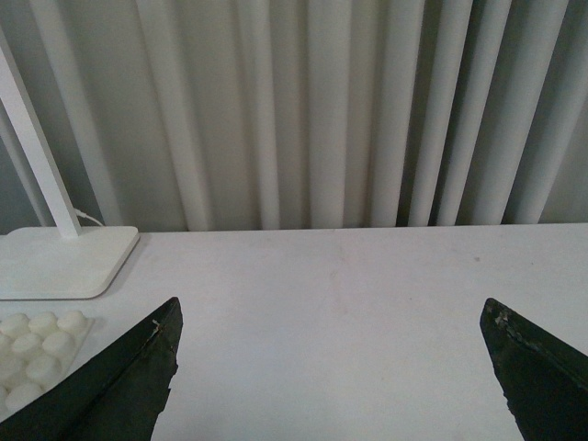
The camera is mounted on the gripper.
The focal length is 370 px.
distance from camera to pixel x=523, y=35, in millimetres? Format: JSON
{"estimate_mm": 488}

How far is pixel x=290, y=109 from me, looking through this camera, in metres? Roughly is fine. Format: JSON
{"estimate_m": 0.57}

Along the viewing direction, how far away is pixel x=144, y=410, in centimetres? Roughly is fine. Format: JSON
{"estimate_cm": 8}

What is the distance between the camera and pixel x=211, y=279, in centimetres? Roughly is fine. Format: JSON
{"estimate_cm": 50}

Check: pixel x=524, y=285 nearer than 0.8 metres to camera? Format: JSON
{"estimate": true}

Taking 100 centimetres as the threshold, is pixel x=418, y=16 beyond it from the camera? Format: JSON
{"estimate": false}

